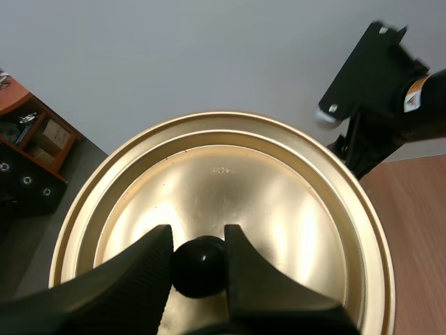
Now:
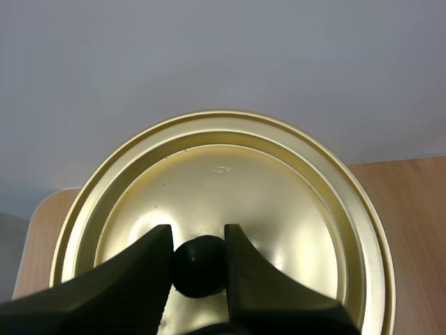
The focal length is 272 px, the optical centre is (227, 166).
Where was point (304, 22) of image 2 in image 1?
[333, 70]
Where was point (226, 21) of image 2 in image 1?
[296, 76]
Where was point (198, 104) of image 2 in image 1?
[287, 119]
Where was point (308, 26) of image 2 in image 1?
[336, 72]
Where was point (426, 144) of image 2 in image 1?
out of view
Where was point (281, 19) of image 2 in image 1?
[321, 71]
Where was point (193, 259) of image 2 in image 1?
moved
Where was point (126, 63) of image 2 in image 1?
[252, 101]
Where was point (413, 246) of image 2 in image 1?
out of view
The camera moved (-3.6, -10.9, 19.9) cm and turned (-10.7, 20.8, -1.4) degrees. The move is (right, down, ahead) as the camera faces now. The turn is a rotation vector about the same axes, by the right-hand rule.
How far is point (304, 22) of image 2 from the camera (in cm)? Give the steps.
Same point in image 1: (333, 70)
Lens distortion: small
With the camera's turn undone = (333, 70) rotated by (10.7, -20.8, 1.4) degrees = (236, 19)
Disparity in x = 236 - 304 = -68 px
Pixels from centre = 236 - 227 = 9 px
Depth = (focal length * move right - pixels from centre * move ahead) / disparity = (272 * (-3.6) - 9 * 19.9) / (-68) = (-979.2 - 179.1) / (-68) = -1158.3 / (-68) = 17.0 cm
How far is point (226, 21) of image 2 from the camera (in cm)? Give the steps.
Same point in image 1: (296, 76)
Lens distortion: small
With the camera's turn undone = (296, 76) rotated by (10.7, -20.8, 1.4) degrees = (200, 19)
Disparity in x = 200 - 226 = -26 px
Pixels from centre = 200 - 227 = -27 px
Depth = (focal length * move right - pixels from centre * move ahead) / disparity = (272 * (-3.6) - (-27) * 19.9) / (-26) = (-979.2 - (-537.3)) / (-26) = -441.9 / (-26) = 17.0 cm
